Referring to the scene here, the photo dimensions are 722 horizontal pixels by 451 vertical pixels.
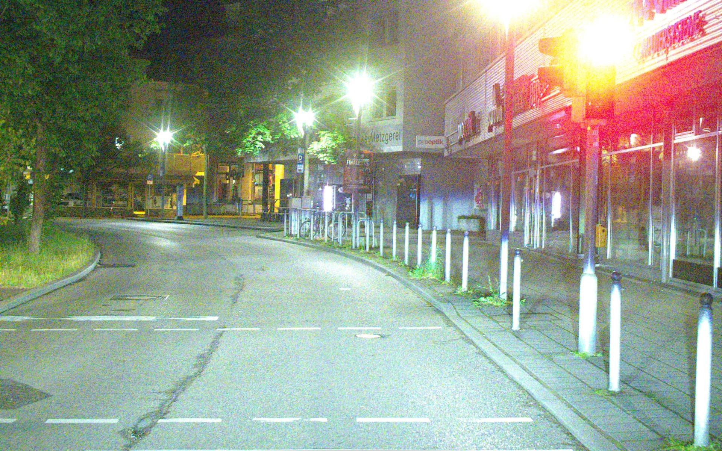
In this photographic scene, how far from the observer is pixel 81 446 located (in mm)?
7902

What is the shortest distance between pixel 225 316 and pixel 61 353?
4.16 meters

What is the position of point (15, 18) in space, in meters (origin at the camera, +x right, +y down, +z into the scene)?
(-5.50, -3.23, 20.68)

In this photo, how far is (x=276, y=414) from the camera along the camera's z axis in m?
9.19

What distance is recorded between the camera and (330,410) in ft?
30.5

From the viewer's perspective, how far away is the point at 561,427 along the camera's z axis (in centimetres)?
869

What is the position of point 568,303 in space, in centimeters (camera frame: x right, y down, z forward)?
(287, 112, 1761)

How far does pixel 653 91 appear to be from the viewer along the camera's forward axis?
20947 millimetres

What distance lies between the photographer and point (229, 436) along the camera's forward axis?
829 cm

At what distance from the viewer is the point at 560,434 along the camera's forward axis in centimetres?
842

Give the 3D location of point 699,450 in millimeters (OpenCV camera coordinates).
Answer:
(2018, 1352, 7629)

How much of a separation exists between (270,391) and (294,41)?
43.6 meters

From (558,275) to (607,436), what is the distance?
15826mm

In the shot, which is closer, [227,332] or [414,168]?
[227,332]

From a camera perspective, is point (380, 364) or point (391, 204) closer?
point (380, 364)

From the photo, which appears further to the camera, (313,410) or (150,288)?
(150,288)

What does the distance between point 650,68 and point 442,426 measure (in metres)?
10.8

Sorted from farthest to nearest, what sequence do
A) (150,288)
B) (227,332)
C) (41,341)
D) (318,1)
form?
(318,1) > (150,288) > (227,332) > (41,341)

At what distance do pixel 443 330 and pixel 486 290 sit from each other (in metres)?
5.04

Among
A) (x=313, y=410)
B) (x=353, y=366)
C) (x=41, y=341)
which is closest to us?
(x=313, y=410)

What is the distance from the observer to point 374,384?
10779mm

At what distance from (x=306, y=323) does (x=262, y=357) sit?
10.1ft

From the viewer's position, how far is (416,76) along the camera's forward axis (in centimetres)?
5344
